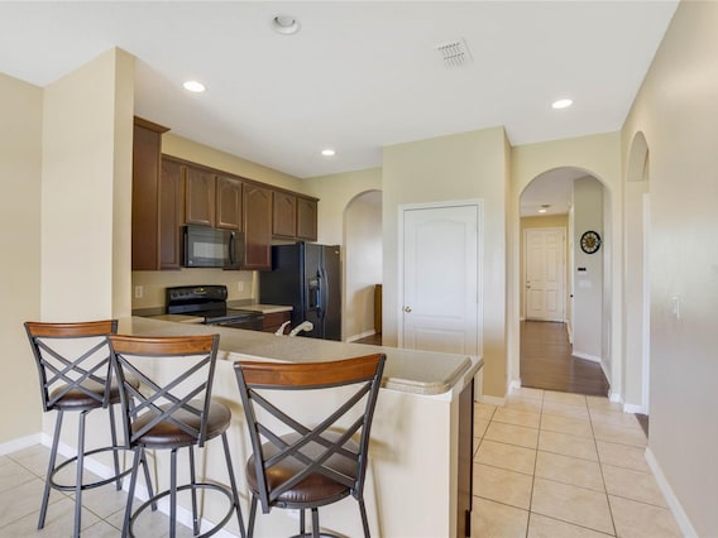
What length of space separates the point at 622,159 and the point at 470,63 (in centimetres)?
211

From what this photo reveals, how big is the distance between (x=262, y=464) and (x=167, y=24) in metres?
2.32

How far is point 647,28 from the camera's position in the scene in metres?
2.08

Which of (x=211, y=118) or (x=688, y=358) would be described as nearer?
(x=688, y=358)

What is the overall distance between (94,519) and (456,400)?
79.6 inches

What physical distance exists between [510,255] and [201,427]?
11.0 ft

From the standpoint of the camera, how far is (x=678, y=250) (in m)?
1.90

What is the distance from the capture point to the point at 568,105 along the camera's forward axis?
3.05 metres

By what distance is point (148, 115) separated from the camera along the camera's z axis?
10.7 ft

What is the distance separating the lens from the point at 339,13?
1.93 meters

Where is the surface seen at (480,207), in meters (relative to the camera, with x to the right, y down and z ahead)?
(1.21, -0.61, 3.59)

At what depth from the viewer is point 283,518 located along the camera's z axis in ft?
5.06

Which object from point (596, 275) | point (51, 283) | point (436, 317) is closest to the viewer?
point (51, 283)

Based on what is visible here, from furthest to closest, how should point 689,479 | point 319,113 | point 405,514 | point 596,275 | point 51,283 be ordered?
1. point 596,275
2. point 319,113
3. point 51,283
4. point 689,479
5. point 405,514

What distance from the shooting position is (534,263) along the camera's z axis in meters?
9.13

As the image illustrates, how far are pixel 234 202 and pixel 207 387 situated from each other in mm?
3110

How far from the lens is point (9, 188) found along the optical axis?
2.49 metres

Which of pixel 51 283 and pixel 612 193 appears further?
pixel 612 193

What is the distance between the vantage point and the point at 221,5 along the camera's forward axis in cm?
187

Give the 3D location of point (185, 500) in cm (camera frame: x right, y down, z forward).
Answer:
(-89, 119, 183)

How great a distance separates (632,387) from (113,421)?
13.6 ft

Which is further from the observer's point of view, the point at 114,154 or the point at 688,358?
the point at 114,154

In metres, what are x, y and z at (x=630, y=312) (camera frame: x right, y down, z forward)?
(2.50, 0.40, 3.35)
